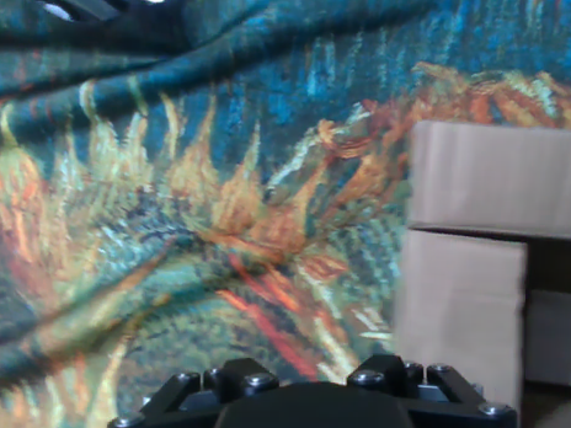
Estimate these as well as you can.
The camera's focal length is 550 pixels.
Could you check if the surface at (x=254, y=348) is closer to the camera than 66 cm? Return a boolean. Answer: true
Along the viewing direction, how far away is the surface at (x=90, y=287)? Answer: 45.7 cm
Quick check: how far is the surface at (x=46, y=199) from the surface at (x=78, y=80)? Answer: 10.0 cm
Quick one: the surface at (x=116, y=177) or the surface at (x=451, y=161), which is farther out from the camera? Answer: the surface at (x=116, y=177)
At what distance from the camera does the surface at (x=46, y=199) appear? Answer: 46.8 cm
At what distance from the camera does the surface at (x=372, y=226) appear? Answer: 42.0 cm
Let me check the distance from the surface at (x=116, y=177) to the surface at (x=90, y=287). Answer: 9.0 cm
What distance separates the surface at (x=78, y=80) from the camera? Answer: 45.2 cm
